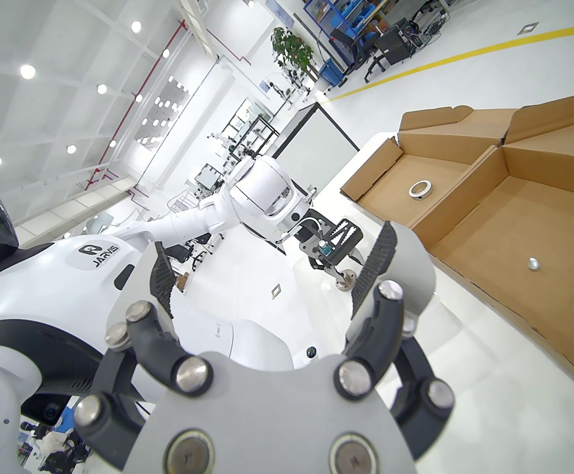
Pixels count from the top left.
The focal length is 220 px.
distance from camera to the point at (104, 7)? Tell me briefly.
Roughly 2.97 m from the viewpoint.
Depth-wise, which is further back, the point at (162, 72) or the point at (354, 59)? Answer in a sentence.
The point at (162, 72) is the farther one.
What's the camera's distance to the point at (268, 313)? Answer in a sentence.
I'd estimate 1.97 m.
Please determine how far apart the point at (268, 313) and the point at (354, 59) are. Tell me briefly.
About 4.43 m.
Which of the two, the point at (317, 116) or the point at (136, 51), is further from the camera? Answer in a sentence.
The more distant is the point at (136, 51).
